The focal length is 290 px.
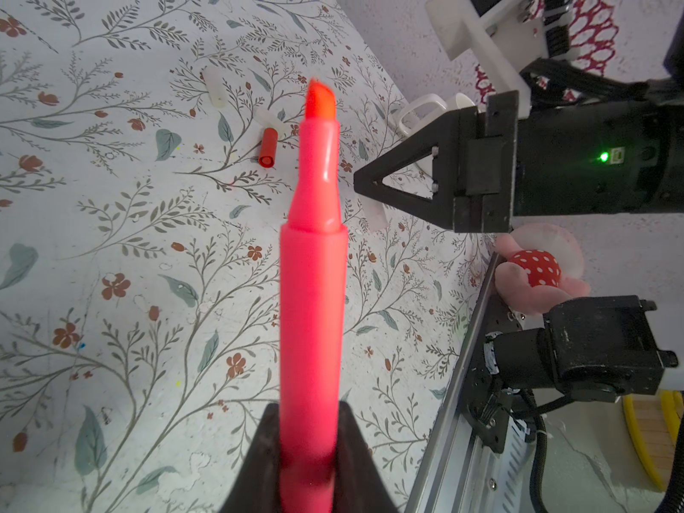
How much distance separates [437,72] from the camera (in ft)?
1.816

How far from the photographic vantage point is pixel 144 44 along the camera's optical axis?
249 millimetres

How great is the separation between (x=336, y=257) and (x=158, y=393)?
0.589 ft

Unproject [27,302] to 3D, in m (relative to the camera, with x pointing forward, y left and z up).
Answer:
(0.146, 0.181, -0.025)

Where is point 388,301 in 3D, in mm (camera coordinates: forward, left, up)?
(330, -49, -47)

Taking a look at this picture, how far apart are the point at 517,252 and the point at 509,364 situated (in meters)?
0.197

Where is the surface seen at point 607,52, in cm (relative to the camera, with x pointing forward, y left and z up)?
(44.6, -36.7, 26.7)

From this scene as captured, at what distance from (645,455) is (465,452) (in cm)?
49.3

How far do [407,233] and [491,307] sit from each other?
17.3cm

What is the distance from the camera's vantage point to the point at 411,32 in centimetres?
54.4

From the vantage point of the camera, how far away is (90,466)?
142mm

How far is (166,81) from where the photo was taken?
0.250 m

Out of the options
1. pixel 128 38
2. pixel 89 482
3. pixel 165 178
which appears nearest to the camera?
pixel 89 482

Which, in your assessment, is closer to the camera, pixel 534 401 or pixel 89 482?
pixel 89 482

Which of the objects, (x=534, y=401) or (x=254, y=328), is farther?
(x=534, y=401)

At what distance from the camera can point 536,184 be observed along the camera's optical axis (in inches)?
6.71

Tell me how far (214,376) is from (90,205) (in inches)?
5.54

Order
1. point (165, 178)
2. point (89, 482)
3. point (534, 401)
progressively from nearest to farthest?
point (89, 482) → point (165, 178) → point (534, 401)

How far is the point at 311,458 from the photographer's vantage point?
2.72 inches

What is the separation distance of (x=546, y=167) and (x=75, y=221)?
28.7cm

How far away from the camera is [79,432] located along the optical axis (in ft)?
0.471

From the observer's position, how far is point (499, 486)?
334mm

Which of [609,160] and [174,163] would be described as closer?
[609,160]
